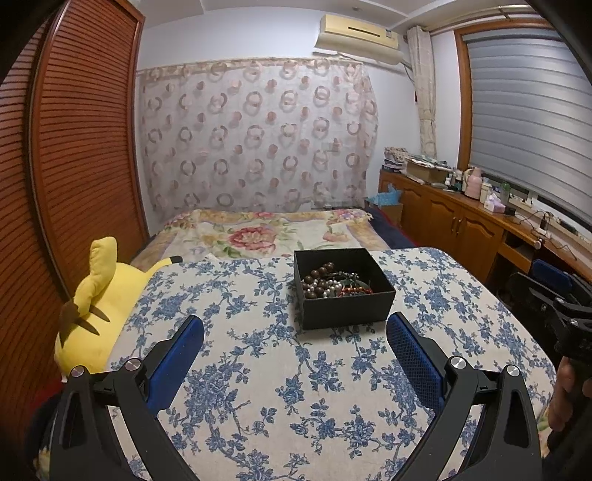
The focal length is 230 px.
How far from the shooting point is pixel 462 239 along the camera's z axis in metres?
1.245

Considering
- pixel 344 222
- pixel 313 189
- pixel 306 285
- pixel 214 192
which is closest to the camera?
pixel 306 285

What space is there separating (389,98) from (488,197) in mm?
1480

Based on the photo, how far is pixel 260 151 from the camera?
76.26 inches

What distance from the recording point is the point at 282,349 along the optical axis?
0.884 ft

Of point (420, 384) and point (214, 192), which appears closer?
point (420, 384)

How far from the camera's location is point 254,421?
180mm

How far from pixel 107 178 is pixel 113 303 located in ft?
2.224

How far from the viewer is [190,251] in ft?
3.277

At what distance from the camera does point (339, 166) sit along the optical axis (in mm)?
2106

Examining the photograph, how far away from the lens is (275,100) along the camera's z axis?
1735 mm

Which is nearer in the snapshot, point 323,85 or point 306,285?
point 306,285

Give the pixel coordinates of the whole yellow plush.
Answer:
(100, 295)

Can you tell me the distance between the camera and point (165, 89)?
1.446m

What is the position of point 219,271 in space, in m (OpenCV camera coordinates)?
(-0.148, 0.038, 0.421)

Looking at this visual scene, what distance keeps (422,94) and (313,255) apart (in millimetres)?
2304

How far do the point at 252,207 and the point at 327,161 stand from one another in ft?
2.833

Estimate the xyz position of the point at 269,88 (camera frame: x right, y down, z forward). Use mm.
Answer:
(-242, -1479, 1670)
